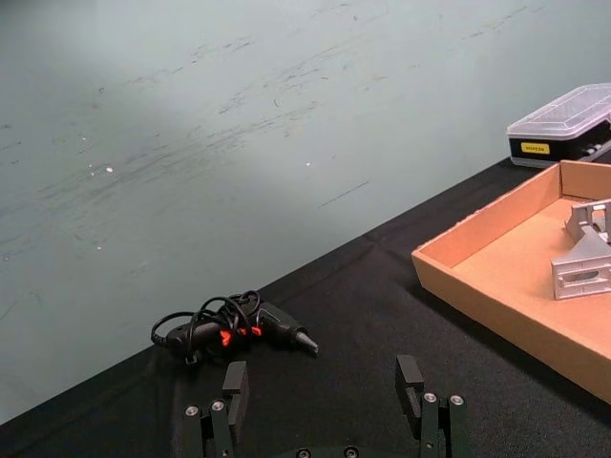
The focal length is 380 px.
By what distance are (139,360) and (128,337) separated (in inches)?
13.79

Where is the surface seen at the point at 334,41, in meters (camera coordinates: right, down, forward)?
(0.050, -0.328, 0.676)

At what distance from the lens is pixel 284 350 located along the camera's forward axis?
34.9 centimetres

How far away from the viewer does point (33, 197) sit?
605 millimetres

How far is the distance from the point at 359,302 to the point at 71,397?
0.328m

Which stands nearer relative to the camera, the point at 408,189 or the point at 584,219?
the point at 584,219

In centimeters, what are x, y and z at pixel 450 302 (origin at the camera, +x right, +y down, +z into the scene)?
(12.4, 6.9, 32.6)

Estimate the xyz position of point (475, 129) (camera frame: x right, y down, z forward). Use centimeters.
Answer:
(37.1, -20.7, 82.3)

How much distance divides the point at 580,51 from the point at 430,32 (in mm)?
401

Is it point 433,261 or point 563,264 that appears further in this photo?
point 433,261

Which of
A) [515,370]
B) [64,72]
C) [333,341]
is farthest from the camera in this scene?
[64,72]

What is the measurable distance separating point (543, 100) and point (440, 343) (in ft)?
2.645

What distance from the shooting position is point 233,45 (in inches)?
24.73

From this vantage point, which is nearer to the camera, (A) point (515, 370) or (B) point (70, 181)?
(A) point (515, 370)

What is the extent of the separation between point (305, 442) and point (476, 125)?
30.24 inches

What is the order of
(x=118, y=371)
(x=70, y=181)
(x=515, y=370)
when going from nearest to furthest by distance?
1. (x=515, y=370)
2. (x=118, y=371)
3. (x=70, y=181)

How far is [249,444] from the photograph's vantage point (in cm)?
27.4

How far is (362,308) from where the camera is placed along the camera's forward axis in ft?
1.192

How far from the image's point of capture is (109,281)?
2.231 ft

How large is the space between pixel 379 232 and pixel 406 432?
26.7cm

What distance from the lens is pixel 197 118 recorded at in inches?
25.37

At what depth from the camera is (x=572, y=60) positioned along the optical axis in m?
0.847

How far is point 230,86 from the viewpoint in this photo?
645 mm
